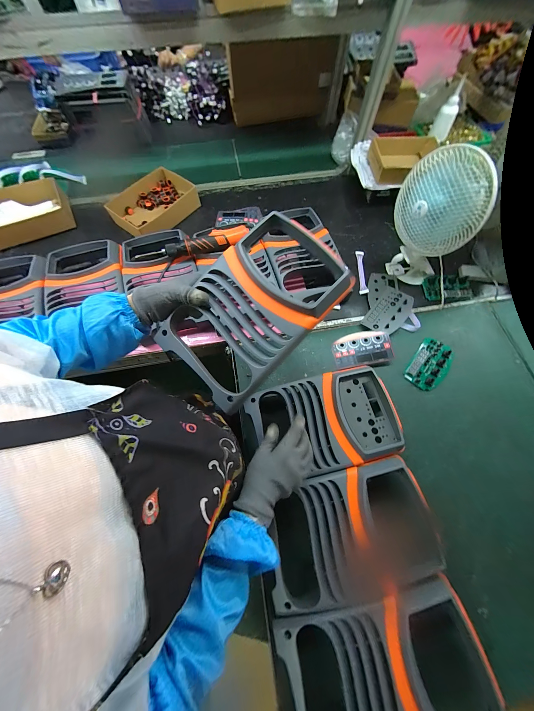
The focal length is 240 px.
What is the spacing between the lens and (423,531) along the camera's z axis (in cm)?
44.6

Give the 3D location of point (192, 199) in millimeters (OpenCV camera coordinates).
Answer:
(-259, -543, 833)

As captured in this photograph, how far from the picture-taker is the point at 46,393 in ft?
0.66

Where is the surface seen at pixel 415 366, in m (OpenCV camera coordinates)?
(0.381, 0.028, 0.615)

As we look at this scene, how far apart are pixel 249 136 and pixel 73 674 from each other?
1.48 m

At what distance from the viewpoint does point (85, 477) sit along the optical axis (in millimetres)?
166

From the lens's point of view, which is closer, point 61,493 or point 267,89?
point 61,493

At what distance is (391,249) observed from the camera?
79.5cm

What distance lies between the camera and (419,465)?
1.712 ft

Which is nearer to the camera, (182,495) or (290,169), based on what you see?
(182,495)

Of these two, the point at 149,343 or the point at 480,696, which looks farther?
the point at 149,343

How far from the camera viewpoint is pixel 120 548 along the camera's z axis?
0.550 feet

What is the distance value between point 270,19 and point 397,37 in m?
0.39

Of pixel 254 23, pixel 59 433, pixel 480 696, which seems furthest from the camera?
pixel 254 23

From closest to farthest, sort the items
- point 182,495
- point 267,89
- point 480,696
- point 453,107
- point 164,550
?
point 164,550
point 182,495
point 480,696
point 453,107
point 267,89

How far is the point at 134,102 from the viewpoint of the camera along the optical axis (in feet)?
3.02

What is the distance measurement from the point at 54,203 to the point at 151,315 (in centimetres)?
81.1

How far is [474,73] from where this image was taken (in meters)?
0.96

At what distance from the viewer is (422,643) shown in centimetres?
44.7

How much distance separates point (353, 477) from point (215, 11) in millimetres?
1087

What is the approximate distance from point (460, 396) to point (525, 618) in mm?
404

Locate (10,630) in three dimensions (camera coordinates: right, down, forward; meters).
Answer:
(-0.117, 0.126, 0.109)

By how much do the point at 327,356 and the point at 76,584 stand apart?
589mm
